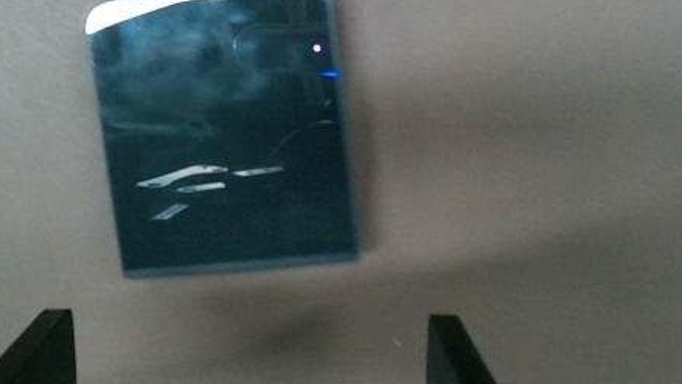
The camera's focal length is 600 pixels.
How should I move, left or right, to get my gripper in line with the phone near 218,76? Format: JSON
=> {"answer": "left"}
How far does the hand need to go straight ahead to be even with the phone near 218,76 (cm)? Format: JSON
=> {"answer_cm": 2.9}
